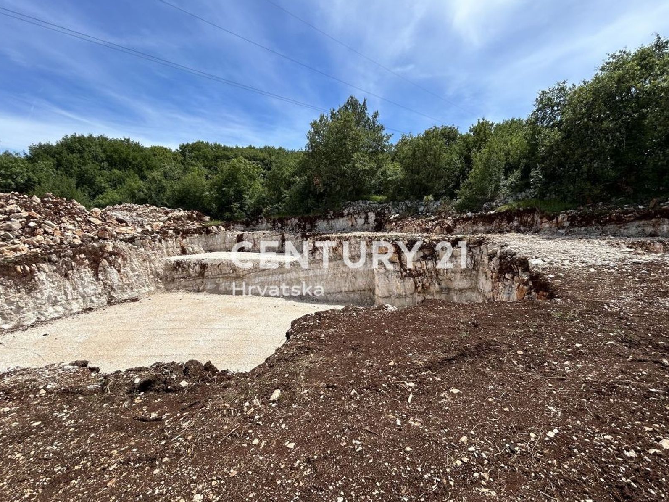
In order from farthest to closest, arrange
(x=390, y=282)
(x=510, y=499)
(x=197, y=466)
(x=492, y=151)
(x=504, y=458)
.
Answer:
(x=492, y=151), (x=390, y=282), (x=197, y=466), (x=504, y=458), (x=510, y=499)

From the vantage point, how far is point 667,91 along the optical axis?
34.9 ft

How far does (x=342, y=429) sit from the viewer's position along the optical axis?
11.1ft

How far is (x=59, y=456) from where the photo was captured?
367 centimetres

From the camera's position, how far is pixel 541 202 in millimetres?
15012

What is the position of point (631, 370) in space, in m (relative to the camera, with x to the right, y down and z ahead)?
(4.30, 1.74, 3.58)

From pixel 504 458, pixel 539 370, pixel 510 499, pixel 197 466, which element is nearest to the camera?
pixel 510 499

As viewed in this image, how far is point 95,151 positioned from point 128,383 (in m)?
49.4

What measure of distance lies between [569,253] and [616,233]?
5139mm

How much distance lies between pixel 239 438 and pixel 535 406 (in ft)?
12.6

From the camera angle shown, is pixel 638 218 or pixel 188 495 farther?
pixel 638 218

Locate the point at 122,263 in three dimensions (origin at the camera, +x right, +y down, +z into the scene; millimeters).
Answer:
(-11788, 847, 16209)

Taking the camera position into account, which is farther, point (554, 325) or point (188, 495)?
point (554, 325)

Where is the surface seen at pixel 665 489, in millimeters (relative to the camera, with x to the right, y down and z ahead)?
(2893, 2087, 2071)

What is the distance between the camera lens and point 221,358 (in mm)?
8616

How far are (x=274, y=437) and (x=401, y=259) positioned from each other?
11038mm

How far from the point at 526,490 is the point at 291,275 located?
1439cm

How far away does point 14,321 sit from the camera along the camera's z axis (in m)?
12.0

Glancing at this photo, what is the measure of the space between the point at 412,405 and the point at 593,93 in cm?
1764

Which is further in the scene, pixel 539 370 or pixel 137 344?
pixel 137 344

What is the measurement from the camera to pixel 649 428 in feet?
8.75

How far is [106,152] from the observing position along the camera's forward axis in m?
42.7

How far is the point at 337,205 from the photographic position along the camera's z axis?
22233 mm
